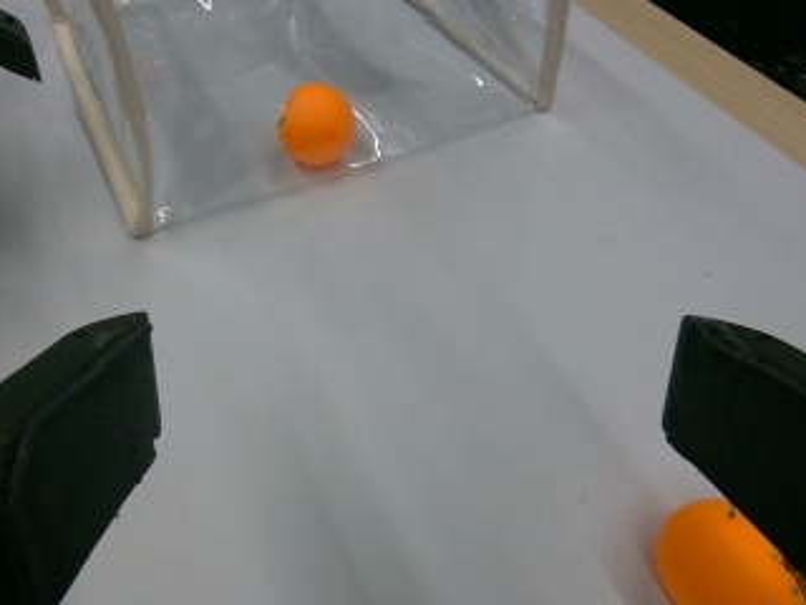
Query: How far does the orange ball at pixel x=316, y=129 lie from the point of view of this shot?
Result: Approximately 0.26 m.
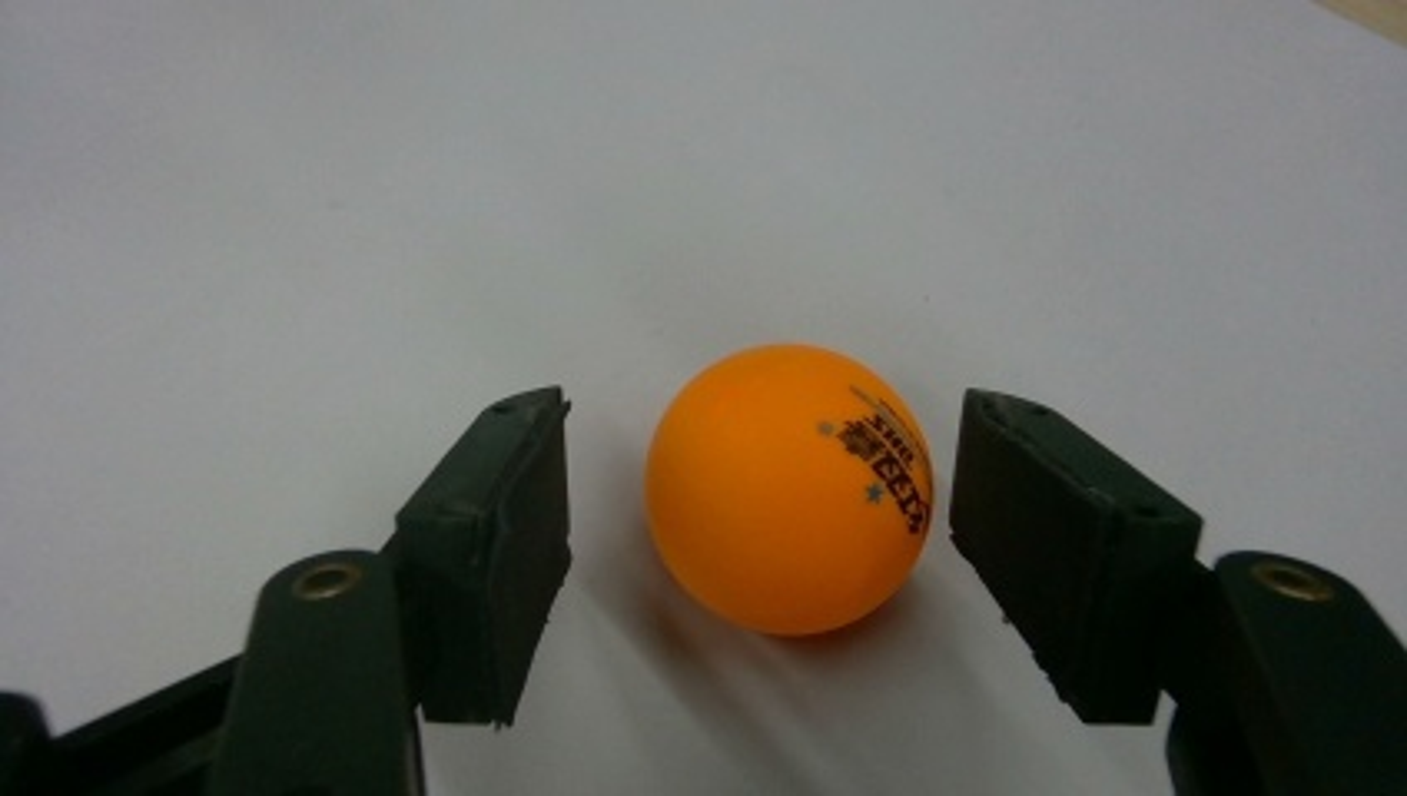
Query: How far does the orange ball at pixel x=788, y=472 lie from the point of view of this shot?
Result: Approximately 0.08 m.
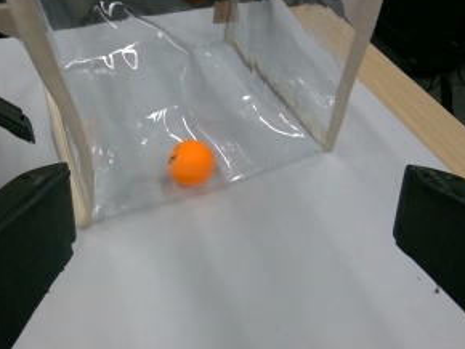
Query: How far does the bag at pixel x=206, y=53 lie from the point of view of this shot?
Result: Approximately 0.43 m.
